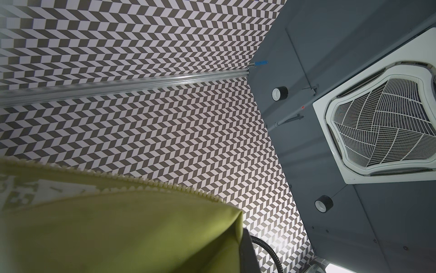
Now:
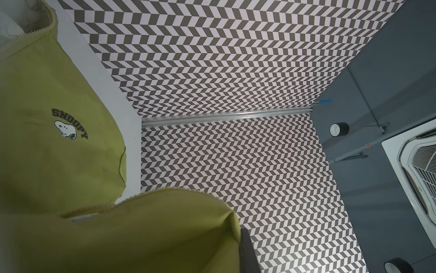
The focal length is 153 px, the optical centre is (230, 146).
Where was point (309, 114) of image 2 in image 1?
[246, 78]
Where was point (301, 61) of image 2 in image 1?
[225, 7]
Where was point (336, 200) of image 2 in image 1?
[275, 164]
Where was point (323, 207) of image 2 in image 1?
[263, 173]
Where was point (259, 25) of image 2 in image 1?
out of view
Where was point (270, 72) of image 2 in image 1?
[188, 21]
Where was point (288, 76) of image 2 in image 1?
[214, 29]
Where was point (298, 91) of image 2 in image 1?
[231, 50]
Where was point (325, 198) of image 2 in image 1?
[265, 164]
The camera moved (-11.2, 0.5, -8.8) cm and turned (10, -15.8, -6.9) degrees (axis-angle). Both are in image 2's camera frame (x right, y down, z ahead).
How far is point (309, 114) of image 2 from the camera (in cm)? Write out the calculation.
Match in image 1: (246, 78)
Lens distortion: small
Without the rotation = (246, 78) rotated by (-10, 15.8, 6.9) degrees = (296, 109)
Parallax in x = 296 - 309 = -13 px
Pixels from centre = 296 - 230 = 66 px
Depth = (focal length * move right - pixels from centre * move ahead) / parallax = (153 * (-11.2) - 66 * (-8.8)) / (-13) = (-1713.6 - (-580.8)) / (-13) = -1132.8 / (-13) = 87.1 cm
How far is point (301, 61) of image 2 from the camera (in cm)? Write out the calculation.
Match in image 1: (225, 7)
Lens distortion: small, but non-square pixels can throw off triangulation
Depth ~ 59.4 cm
